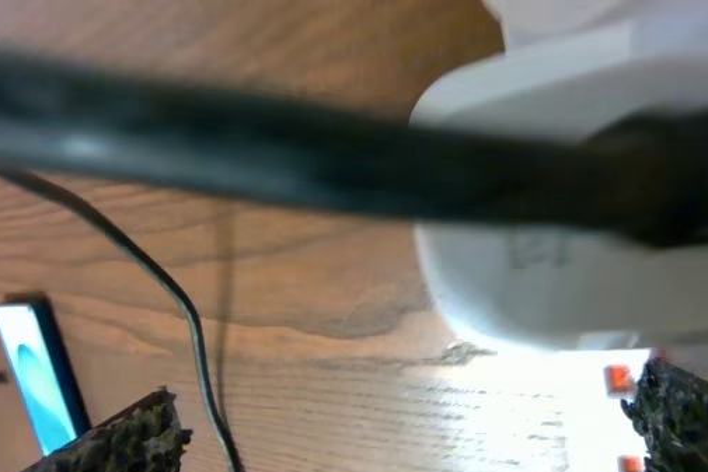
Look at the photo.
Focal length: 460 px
end effector lateral offset to the phone (centimetres)	left 24
distance camera to the phone (centimetres)	30
